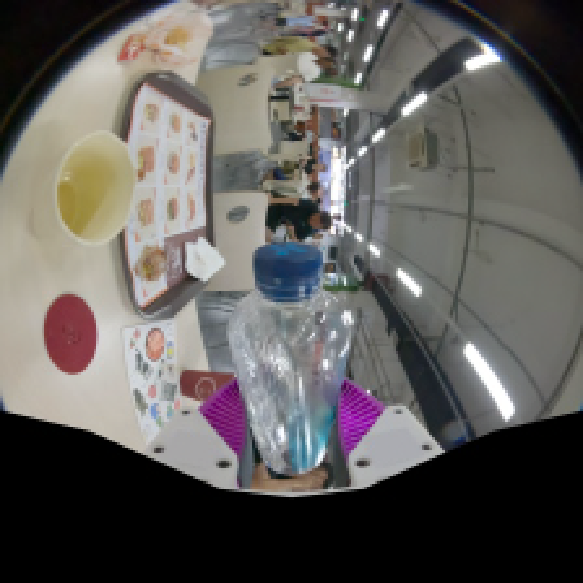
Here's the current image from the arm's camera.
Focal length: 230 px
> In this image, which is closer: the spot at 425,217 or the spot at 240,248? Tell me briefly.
The spot at 240,248 is closest.
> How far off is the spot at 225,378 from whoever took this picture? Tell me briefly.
40.6 cm, roughly.
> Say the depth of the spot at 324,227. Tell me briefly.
Approximately 253.9 cm.
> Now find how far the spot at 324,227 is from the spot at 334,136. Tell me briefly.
582.5 cm
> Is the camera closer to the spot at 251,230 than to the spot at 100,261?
nope
